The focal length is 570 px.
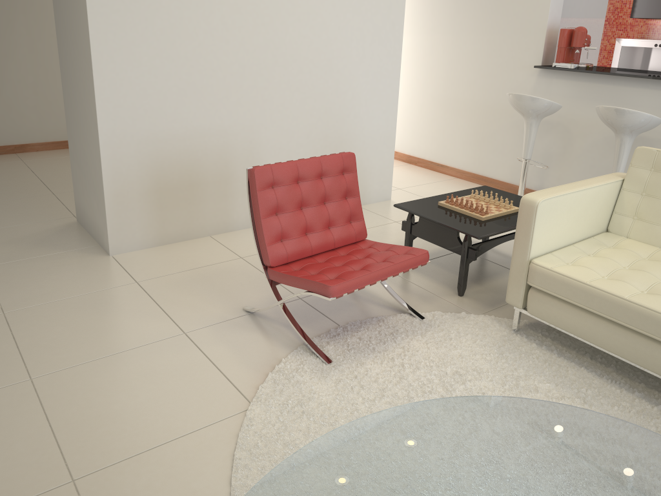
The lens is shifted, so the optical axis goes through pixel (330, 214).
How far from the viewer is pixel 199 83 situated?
3.78m

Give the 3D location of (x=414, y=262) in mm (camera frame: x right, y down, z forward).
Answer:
(424, 243, 2875)

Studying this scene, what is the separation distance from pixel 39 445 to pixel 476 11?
16.6 feet

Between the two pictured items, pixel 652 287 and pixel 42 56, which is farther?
pixel 42 56

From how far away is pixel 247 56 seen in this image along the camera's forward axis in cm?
394

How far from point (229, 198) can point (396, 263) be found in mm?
1768

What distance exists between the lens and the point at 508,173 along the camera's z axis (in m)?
5.51

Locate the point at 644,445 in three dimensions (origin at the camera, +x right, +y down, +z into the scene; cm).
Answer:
(89, 65, 161)

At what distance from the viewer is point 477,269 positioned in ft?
12.3

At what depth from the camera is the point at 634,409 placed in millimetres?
2399

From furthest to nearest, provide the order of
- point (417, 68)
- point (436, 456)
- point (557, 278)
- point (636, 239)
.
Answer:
1. point (417, 68)
2. point (636, 239)
3. point (557, 278)
4. point (436, 456)

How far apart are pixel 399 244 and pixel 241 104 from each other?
150cm

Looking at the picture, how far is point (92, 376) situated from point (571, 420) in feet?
6.32

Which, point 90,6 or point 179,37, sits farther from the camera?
point 179,37

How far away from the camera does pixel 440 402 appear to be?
1764 mm

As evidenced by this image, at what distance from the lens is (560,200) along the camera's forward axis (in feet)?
9.28

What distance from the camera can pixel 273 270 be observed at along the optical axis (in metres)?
2.83

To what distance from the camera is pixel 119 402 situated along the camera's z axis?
2333 millimetres

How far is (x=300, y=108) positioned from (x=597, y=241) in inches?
89.8

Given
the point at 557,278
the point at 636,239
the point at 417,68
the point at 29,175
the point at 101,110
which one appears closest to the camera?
the point at 557,278

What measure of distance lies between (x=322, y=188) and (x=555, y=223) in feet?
3.94

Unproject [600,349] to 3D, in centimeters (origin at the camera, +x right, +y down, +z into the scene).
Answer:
(123, 61, 260)

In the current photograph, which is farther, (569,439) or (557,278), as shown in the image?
(557,278)
